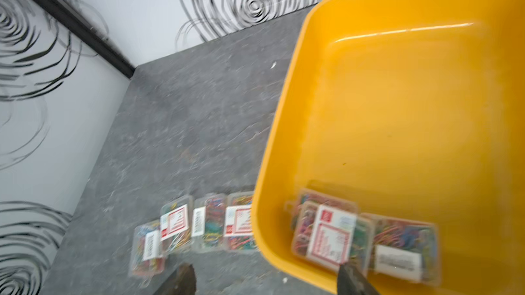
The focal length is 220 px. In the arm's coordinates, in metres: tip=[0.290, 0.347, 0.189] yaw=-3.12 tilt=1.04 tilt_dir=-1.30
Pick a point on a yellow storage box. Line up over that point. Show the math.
Yellow storage box: at (399, 106)
Going straight down, the gripper lands at: (316, 280)
Offset right in the picture ≈ 0.114 m
Offset up in the picture ≈ 0.184 m
Picture right, in the arm's axes = (cos(yaw), sin(yaw)) = (cos(-3.12), sin(-3.12)) = (-1.000, -0.022)
Picture up, in the arm's axes = (-sin(yaw), cos(yaw)) = (0.022, -1.000)
Move = offset right · picture right + offset up · picture up = 0.114 · (-1.000, -0.022) + 0.184 · (0.022, -1.000) = (-0.110, -0.187) m
New position = tip + move = (0.290, 0.347) + (-0.110, -0.187) = (0.180, 0.160) m
Length of the move = √((-0.110)² + (-0.187)²) = 0.217 m
Lined up before moving (within 0.02 m)? 0.217 ≥ 0.02, so no
